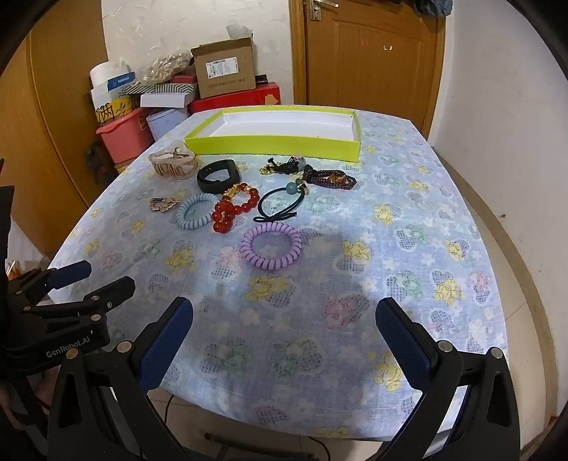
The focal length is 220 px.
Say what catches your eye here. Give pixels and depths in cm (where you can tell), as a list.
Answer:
- lime-green tray (277,145): 29.4 cm
- wooden door (369,53)

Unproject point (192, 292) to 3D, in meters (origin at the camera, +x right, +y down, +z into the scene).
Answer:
(-0.076, 0.045, 0.169)

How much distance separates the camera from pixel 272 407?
0.357 ft

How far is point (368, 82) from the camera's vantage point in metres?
0.870

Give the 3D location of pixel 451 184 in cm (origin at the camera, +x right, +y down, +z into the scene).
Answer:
(25.6, -8.1, 25.2)

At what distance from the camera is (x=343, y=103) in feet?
3.163

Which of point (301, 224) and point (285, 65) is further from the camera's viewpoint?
point (285, 65)

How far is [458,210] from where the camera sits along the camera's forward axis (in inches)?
8.53

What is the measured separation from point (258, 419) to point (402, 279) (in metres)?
0.156

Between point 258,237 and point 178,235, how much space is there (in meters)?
0.088

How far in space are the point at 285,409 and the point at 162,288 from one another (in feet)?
0.468

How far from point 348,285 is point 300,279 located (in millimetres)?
39

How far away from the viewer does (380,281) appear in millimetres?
167

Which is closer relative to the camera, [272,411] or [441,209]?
[272,411]

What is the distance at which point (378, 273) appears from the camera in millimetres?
171

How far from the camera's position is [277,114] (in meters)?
0.391

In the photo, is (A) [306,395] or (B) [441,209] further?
(B) [441,209]

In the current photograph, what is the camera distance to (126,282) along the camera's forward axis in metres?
0.146
